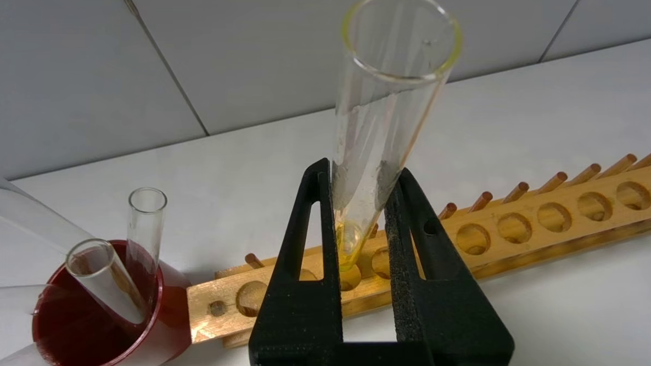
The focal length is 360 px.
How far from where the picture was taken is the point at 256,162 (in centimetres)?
37.5

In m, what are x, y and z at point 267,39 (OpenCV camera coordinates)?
(-0.050, -0.124, 0.305)

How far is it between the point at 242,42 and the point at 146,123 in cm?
13.8

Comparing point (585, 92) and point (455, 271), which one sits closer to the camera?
point (455, 271)

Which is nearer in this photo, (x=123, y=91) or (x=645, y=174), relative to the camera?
(x=645, y=174)

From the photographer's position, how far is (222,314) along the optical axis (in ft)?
0.721

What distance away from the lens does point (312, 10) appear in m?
0.292

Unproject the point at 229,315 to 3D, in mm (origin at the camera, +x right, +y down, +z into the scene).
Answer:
(-59, 82, 219)

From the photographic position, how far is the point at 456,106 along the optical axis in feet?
1.298

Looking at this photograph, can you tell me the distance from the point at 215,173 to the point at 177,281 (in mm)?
140

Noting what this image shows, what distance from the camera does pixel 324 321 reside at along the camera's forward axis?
2.93 inches

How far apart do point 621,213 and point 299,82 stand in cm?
28.5

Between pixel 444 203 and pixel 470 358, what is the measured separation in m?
0.289

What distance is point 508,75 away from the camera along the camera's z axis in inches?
16.25

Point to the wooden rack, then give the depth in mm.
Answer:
(529, 235), 236 mm

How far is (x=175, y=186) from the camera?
36.7cm

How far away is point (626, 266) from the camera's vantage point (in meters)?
0.305
